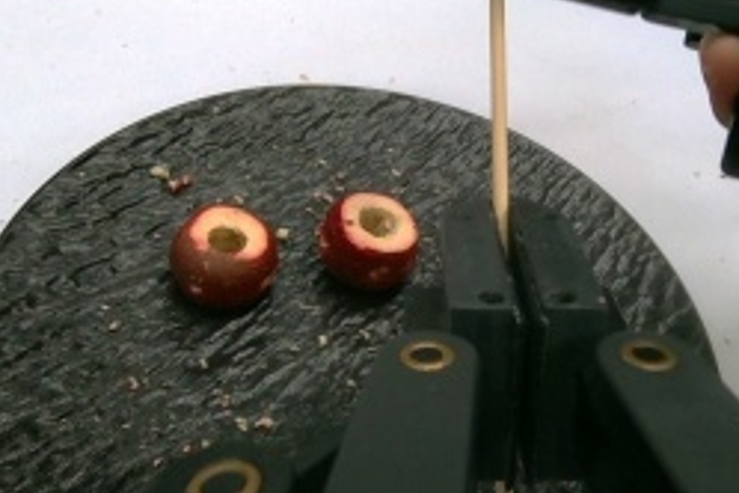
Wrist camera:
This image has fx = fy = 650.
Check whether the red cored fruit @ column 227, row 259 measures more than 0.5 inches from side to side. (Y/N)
Y
